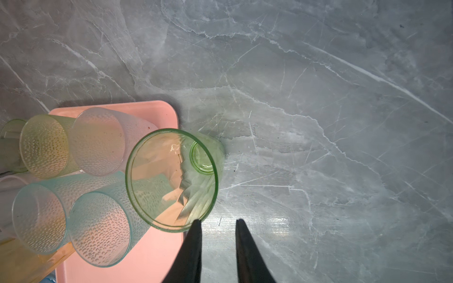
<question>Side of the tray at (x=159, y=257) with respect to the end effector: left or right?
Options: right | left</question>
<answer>left</answer>
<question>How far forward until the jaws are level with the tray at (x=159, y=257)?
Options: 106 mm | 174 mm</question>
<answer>106 mm</answer>
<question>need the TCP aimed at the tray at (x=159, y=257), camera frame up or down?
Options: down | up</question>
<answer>down</answer>
